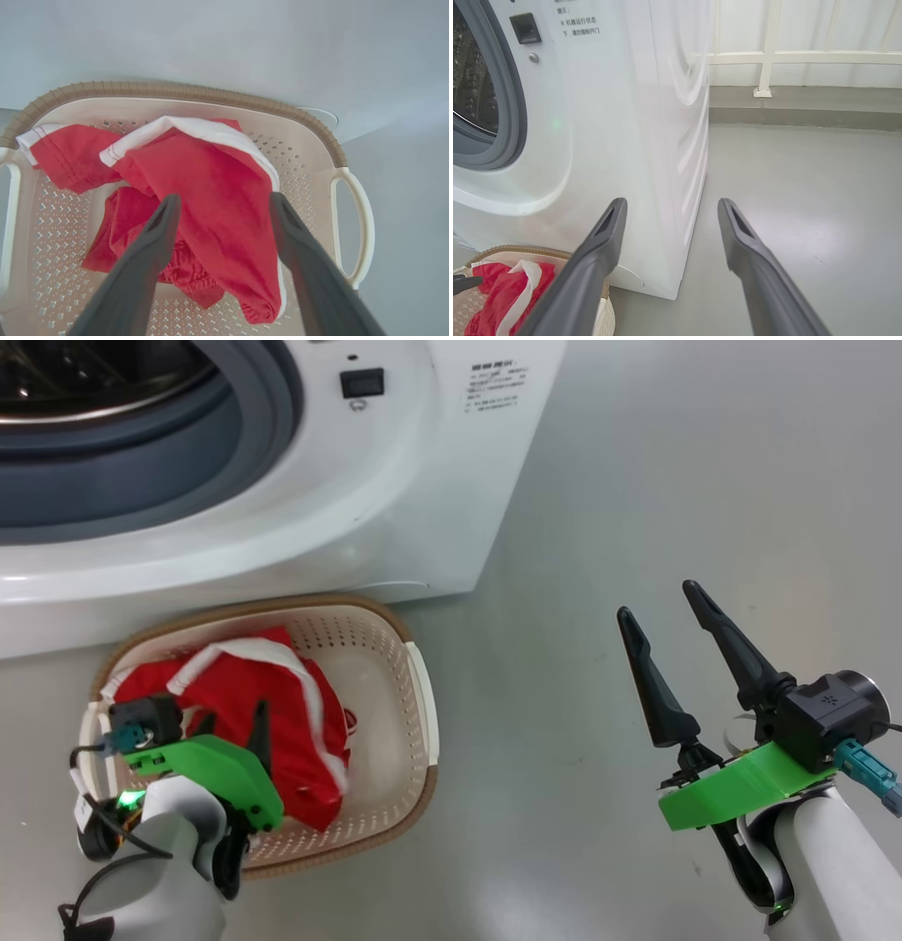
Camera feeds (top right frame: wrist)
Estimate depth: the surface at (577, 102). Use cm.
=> approx. 18.1 centimeters
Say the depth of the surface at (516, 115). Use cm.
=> approx. 22.8 centimeters
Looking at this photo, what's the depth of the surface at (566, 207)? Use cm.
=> approx. 28.6 centimeters
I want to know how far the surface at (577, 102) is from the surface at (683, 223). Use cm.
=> approx. 28.1 centimeters
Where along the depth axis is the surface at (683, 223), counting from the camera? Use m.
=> approx. 0.400 meters
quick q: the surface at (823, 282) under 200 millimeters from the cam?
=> no
